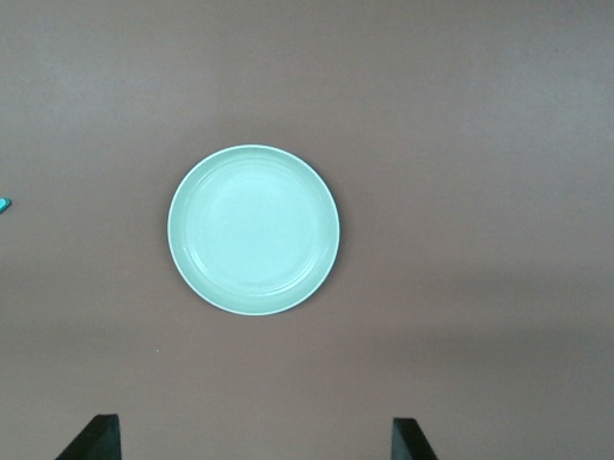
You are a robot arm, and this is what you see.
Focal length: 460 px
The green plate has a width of 20.1 centimetres.
